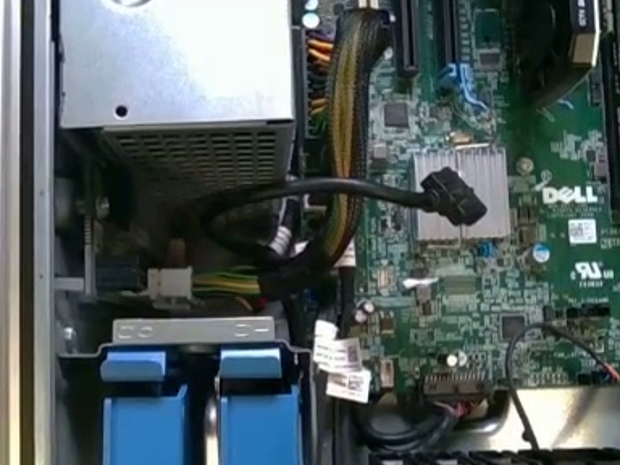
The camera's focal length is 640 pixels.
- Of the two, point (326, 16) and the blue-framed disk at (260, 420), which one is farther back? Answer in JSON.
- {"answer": "point (326, 16)"}
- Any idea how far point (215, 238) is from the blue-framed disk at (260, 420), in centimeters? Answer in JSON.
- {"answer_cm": 12.5}
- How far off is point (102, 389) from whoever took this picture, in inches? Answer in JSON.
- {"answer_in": 7.1}
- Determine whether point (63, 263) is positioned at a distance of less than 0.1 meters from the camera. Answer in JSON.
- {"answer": false}
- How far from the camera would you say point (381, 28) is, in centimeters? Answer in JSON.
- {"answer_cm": 25.5}
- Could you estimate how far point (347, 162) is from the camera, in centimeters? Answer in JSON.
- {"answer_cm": 24.2}
